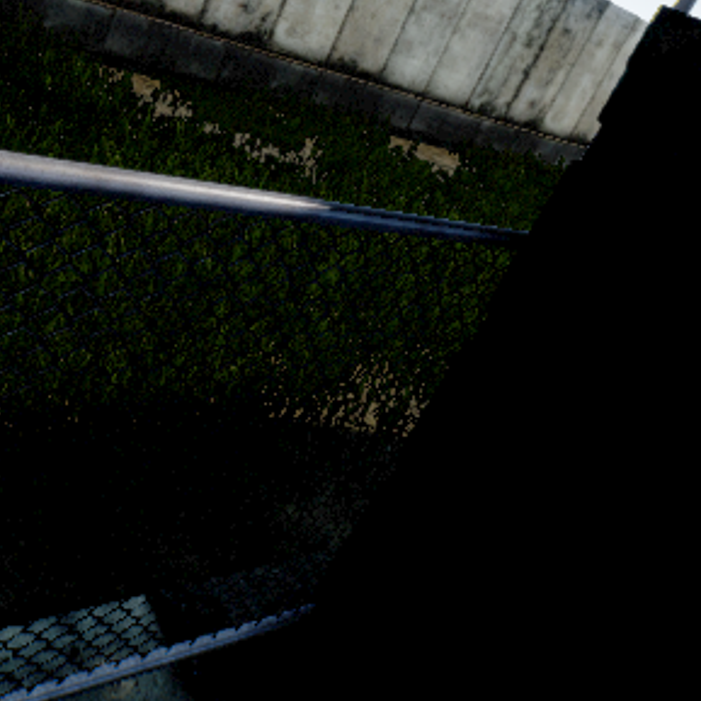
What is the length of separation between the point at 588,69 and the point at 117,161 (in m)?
12.3

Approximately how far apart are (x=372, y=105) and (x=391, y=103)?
0.43m

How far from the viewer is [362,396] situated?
610cm

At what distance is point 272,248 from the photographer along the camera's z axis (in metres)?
6.45

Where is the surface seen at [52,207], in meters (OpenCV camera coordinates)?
(-2.25, -1.11, 5.66)

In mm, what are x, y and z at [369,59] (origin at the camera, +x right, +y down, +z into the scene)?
(333, -5007, 12591)

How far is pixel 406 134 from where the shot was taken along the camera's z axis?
48.1 ft

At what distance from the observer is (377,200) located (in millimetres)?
9935

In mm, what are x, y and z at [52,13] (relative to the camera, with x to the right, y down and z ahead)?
(-3811, -4344, 9218)

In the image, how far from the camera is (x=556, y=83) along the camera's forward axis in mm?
15736

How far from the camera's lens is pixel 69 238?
522cm

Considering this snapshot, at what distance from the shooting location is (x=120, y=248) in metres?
5.70

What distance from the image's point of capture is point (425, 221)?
2.34m

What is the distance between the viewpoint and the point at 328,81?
40.6 ft
